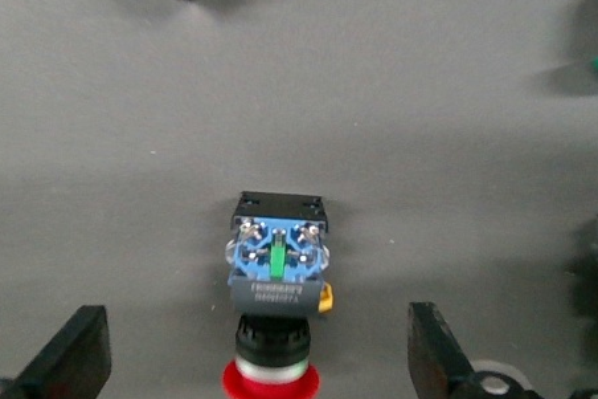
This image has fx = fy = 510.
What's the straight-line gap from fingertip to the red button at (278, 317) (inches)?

0.6

